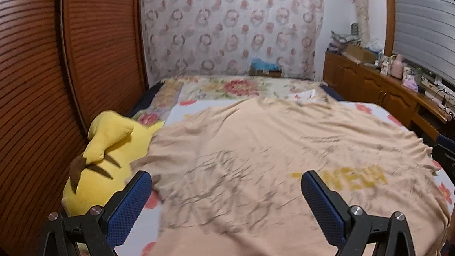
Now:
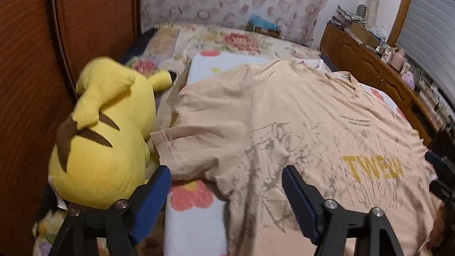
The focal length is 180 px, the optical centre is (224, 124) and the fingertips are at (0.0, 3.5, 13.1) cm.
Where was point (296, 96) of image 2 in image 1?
[252, 127]
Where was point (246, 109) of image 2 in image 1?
[199, 142]
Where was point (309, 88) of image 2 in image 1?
[271, 118]
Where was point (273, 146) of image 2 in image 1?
[214, 168]
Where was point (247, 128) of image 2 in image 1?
[195, 156]
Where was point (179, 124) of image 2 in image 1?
[147, 155]
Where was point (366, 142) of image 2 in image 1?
[330, 157]
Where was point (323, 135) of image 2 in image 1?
[272, 156]
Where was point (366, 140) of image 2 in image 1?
[330, 155]
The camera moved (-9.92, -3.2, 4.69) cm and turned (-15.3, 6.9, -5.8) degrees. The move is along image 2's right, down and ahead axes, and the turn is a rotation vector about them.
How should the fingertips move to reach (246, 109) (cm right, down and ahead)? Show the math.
Match in image 1: (199, 142)
Lens distortion: small
Without the rotation = (199, 142) rotated by (15.3, -6.9, 5.8) degrees = (177, 90)
Disparity in x = 177 - 246 = -69 px
Pixels from centre = 177 - 224 = -47 px
Depth = (focal length * move right - pixels from centre * move ahead) / disparity = (180 * (-9.92) - (-47) * 4.69) / (-69) = (-1785.6 - (-220.43)) / (-69) = -1565.17 / (-69) = 22.7 cm
Right of the camera = (x - centre x) * depth / focal length = (246 - 224) * 22.7 / 180 = 2.8 cm
Down from the camera = (y - centre y) * depth / focal length = (109 - 124) * 22.7 / 180 = -1.9 cm
Offset = (right, down, depth) - fingertips = (2.8, -1.9, 22.7) - (0.0, 3.5, 13.1) = (2.8, -5.4, 9.6) cm
Would closing now pinch that exact spot? no
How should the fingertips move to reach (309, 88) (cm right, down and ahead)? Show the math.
Match in image 1: (271, 118)
Lens distortion: too large to triangulate
Depth by eye ≈ 30.0 cm
Right of the camera ≈ 15.6 cm
Down from the camera ≈ -6.6 cm
Offset = (right, down, depth) - fingertips = (15.6, -6.6, 30.0) - (0.0, 3.5, 13.1) = (15.6, -10.1, 16.9) cm
Would closing now pinch that exact spot? no
